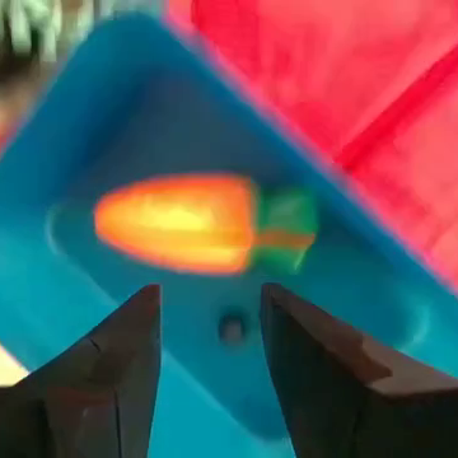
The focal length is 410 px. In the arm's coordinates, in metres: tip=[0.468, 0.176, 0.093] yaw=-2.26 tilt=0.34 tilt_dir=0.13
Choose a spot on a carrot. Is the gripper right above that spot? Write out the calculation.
Carrot: at (182, 223)
Where the gripper would land: (238, 258)
Error right in the picture ≈ -0.022 m
Error up in the picture ≈ 0.014 m
Picture right, in the arm's axes = (cos(yaw), sin(yaw)) = (cos(-2.26), sin(-2.26)) = (-0.636, -0.772)
Picture up, in the arm's axes = (-sin(yaw), cos(yaw)) = (0.772, -0.636)
Move = error right * picture right + error up * picture up = -0.022 * (-0.636, -0.772) + 0.014 * (0.772, -0.636) = (0.025, 0.008) m
Goal = tip + move = (0.468, 0.176) + (0.025, 0.008) = (0.493, 0.184) m
Distance to move = sqrt(0.025^2 + 0.008^2) = 0.026 m
Lined up (within 0.02 m)? 0.026 >= 0.02, so no
